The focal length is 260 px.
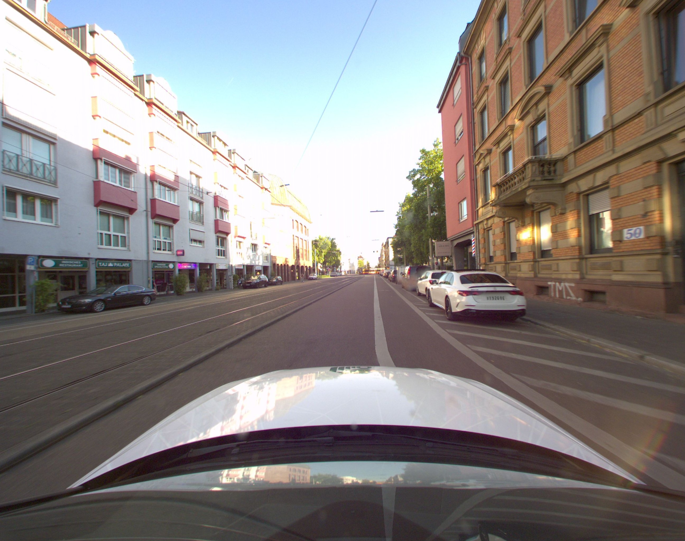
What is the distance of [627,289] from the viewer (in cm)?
696

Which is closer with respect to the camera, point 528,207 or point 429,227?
point 528,207

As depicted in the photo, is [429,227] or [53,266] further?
[429,227]

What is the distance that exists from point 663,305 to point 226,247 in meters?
33.9

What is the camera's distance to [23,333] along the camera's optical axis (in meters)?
8.74

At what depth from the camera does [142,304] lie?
16903mm

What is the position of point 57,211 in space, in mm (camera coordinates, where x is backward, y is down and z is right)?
(-14722, -3263, -16655)

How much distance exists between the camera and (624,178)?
7013 mm

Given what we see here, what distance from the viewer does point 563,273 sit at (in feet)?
30.7

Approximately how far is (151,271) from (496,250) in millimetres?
25180

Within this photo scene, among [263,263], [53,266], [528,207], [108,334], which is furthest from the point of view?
[263,263]

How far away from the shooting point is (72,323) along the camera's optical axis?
10607 mm

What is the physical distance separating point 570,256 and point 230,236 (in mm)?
32610

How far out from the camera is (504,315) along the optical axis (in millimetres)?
7491

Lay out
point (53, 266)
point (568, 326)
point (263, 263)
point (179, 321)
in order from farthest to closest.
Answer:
point (263, 263), point (53, 266), point (179, 321), point (568, 326)

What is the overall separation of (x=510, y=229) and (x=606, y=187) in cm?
564

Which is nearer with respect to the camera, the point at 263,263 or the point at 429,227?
the point at 429,227

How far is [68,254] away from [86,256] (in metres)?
0.97

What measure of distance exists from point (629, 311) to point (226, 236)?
33532 mm

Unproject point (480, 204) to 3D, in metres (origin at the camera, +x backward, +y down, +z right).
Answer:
(-16.26, -4.04, 8.46)

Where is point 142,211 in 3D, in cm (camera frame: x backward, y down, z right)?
(-2011, -448, -1608)

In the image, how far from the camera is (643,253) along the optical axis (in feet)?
21.6

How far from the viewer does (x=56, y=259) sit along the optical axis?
1583cm
